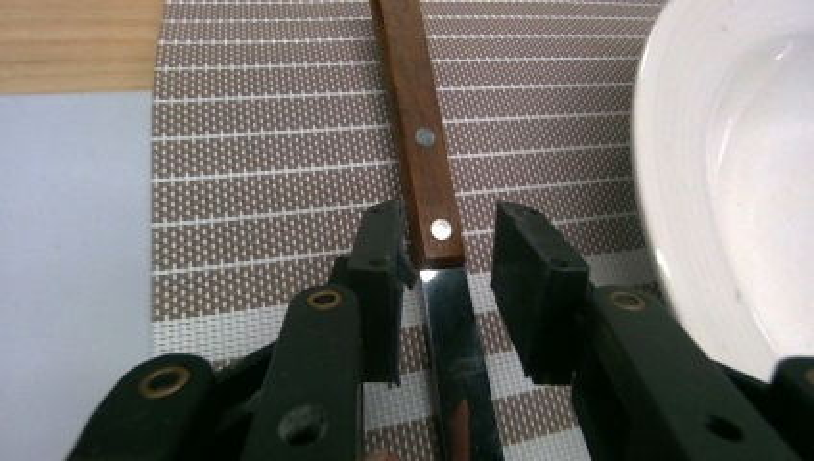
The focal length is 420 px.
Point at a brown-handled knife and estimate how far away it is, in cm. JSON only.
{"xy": [471, 438], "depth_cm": 10.1}
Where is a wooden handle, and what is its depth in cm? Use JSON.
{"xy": [407, 48], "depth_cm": 13.1}
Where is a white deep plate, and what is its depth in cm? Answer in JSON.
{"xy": [724, 81], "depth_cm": 12.8}
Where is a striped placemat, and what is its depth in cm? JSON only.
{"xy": [275, 158], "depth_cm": 12.2}
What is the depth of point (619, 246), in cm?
13.1
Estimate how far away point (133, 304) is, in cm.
10.2
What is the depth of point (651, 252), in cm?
9.3
